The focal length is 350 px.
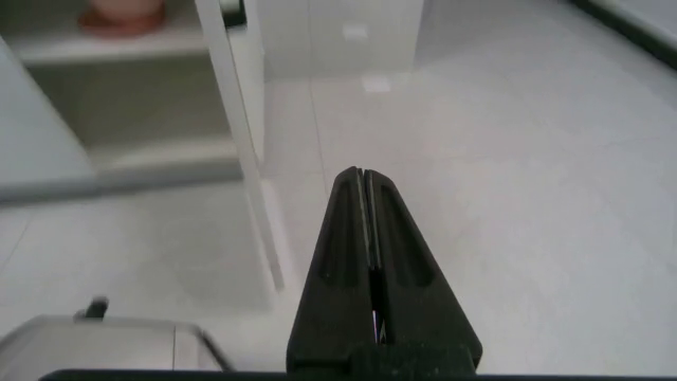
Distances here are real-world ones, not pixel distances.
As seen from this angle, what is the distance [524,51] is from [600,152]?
2.146ft

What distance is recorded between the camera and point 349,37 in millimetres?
1323

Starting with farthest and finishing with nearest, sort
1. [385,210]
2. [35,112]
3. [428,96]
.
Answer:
[428,96]
[35,112]
[385,210]

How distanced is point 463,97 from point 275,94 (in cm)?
70.4

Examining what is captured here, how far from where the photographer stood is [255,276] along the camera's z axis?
0.803 m

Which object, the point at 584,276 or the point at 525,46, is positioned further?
the point at 525,46

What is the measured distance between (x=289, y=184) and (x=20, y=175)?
65.4cm

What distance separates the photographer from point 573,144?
110.8 cm

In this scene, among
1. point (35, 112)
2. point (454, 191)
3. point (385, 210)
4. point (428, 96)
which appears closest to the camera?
point (385, 210)

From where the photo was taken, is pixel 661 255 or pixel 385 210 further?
pixel 661 255

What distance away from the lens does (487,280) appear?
2.614 feet

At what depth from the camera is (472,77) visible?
4.473 ft

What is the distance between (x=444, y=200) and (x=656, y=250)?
0.528 meters

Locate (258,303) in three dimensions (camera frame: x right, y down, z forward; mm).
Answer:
(-170, 248, 760)

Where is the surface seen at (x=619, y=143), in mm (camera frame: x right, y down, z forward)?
(930, -156, 1110)

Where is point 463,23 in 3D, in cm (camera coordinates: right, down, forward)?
(63.5, -82.6, 168.3)

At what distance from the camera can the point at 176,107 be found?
40.12 inches

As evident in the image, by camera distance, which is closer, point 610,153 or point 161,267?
point 161,267

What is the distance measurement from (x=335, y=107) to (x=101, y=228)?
0.807m

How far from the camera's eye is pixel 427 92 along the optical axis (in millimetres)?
1298

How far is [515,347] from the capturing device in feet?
2.299

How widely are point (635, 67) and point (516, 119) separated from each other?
0.701m

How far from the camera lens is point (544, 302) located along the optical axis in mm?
763
